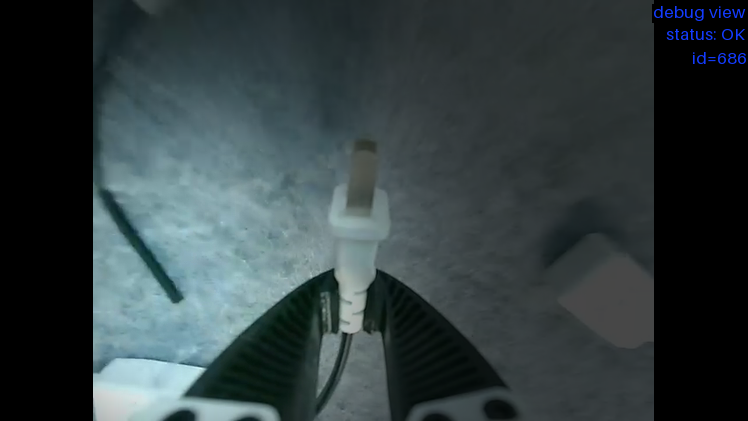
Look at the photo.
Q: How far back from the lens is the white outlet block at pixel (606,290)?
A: About 166 mm.
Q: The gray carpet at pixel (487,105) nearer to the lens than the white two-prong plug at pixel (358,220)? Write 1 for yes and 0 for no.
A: 0
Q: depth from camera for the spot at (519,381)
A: 201 mm, roughly.
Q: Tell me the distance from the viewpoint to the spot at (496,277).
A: 177 mm from the camera.
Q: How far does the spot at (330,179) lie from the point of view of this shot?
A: Maybe 157 mm.
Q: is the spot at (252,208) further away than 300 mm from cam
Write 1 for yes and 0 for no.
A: 0
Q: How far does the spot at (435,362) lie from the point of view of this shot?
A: That's 91 mm.
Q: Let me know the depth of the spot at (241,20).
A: I'd estimate 132 mm.
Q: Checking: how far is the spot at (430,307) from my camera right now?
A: It's roughly 110 mm from the lens.
